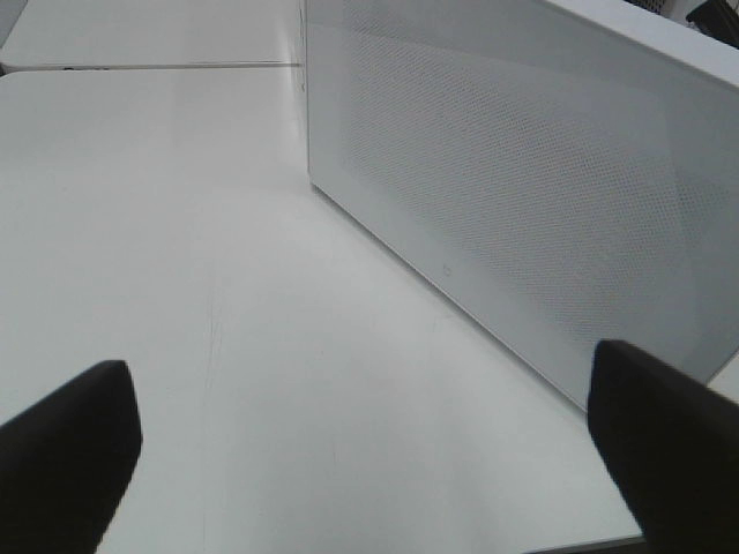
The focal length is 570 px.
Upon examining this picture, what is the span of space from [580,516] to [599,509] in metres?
0.014

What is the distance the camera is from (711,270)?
27.5cm

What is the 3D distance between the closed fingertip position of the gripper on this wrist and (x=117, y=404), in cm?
4.9

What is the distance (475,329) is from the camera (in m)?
0.449

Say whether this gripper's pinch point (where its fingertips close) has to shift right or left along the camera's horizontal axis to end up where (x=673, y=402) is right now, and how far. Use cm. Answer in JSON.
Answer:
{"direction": "right", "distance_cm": 5.0}

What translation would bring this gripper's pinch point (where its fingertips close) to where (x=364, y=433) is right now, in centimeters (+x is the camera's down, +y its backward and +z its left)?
(9.1, -26.6, 0.2)

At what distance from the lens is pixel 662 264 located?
0.294 m

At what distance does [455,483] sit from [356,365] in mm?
106

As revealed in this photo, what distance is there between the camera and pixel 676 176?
0.266 metres

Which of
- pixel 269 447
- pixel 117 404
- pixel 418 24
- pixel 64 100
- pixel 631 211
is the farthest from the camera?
pixel 64 100

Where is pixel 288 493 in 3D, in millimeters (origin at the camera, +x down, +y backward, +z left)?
(151, -358, 49)

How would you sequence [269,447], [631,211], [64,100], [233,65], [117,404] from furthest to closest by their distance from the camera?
[233,65]
[64,100]
[269,447]
[631,211]
[117,404]

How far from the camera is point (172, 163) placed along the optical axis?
0.569 m

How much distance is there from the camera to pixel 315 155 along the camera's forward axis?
1.690 ft

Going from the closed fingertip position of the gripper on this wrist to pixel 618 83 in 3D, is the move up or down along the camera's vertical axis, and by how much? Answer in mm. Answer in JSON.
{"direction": "up", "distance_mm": 110}

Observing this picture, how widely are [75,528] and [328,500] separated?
282 mm

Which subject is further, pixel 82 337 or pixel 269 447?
pixel 82 337

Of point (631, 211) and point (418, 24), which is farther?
point (418, 24)

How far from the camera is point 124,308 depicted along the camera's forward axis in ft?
1.468

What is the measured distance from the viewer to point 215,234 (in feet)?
1.657

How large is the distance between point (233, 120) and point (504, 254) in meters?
0.366

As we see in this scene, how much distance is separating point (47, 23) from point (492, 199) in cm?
67.7

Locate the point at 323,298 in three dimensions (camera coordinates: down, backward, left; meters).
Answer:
(0.038, -0.463, 0.035)

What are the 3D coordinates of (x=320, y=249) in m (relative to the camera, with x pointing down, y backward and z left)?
(-0.002, -0.499, 0.041)

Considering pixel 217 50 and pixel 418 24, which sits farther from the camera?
pixel 217 50

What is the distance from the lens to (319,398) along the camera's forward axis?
403mm

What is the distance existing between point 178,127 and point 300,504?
417 mm
